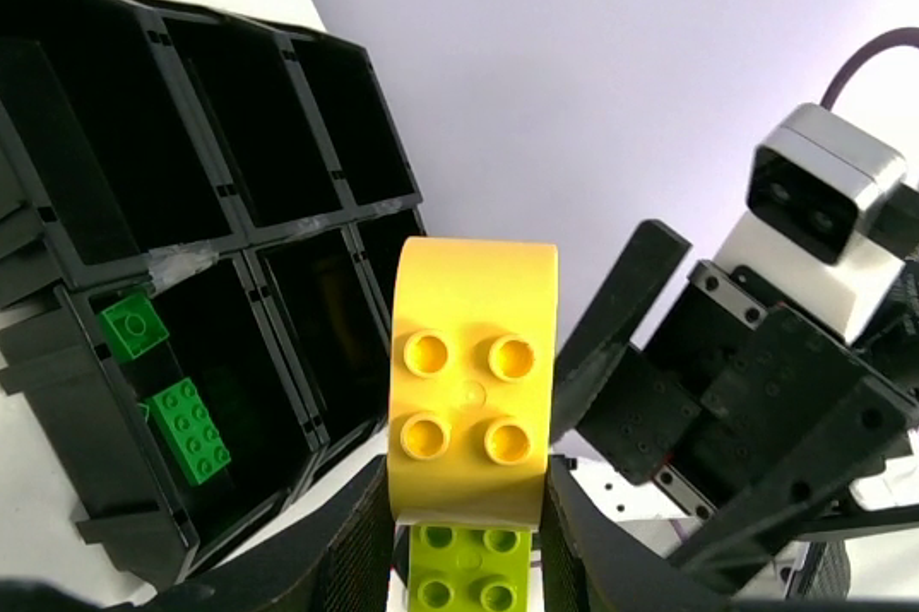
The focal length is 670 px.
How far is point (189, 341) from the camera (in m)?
0.441
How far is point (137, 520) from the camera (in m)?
0.340
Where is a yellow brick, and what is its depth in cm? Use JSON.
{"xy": [471, 375], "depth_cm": 12.9}
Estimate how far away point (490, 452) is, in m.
0.128
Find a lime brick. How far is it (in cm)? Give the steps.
Location: (466, 597)
Opposite edges: (408, 597), (526, 603)
Size in pixels = sqrt((526 - 408)^2 + (603 - 597)^2) = 118 px
Actual size: about 2.7 cm
Distance = focal length * actual size / size in pixels = 670 * 2.7 / 118 = 15.3 cm
